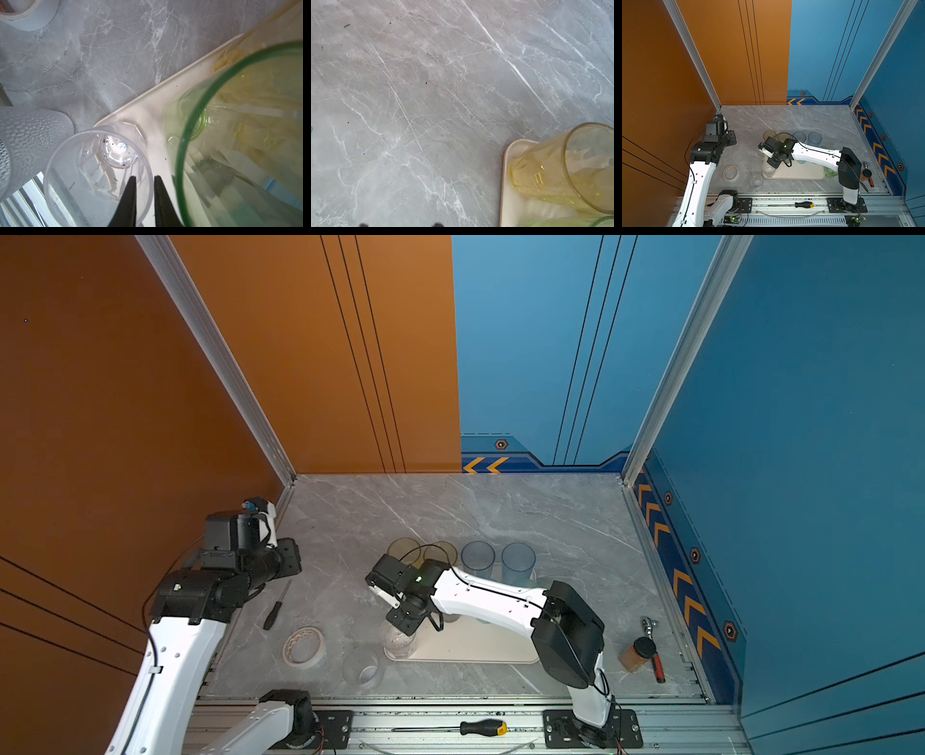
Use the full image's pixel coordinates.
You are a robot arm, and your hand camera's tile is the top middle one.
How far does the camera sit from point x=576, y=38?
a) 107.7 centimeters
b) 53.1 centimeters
b) 53.1 centimeters
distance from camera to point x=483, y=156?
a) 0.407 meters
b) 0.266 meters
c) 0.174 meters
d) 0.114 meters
a) 0.407 meters
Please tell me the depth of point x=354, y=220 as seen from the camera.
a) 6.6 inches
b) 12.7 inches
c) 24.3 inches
b) 12.7 inches
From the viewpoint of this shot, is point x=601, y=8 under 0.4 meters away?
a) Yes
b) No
b) No
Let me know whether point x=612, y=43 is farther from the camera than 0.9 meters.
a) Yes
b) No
b) No
